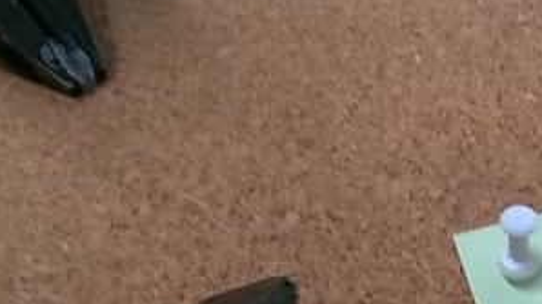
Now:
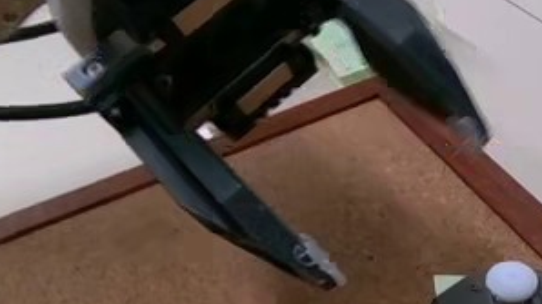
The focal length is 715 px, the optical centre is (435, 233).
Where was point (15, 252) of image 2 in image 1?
out of view
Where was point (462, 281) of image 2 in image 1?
on the gripper
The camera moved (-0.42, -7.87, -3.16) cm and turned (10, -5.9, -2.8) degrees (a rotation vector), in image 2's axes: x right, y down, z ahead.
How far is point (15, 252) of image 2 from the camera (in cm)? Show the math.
In image 1: out of view, so can't triangulate
Estimated depth ≈ 30.5 cm
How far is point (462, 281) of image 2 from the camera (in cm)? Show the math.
In image 1: it moves with the camera, so can't triangulate
Estimated depth ≈ 9.4 cm
